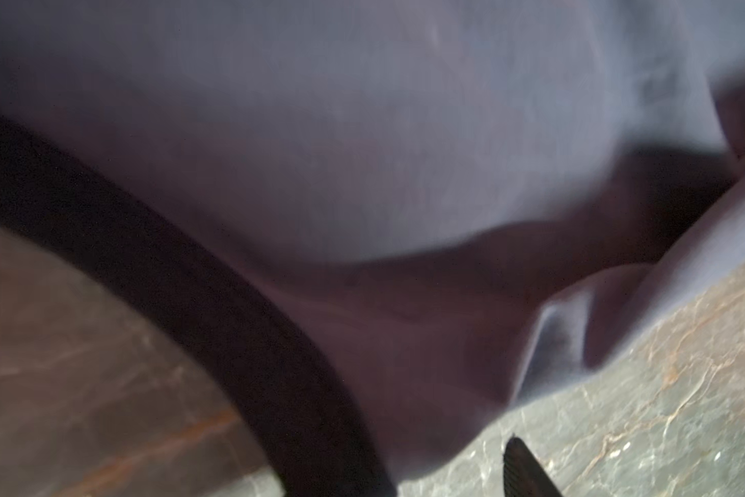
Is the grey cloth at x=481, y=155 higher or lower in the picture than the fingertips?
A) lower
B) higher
B)
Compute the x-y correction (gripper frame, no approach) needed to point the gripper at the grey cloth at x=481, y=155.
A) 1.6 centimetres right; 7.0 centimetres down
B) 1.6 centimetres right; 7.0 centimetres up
B)
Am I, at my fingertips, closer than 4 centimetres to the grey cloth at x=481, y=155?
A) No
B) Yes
A)
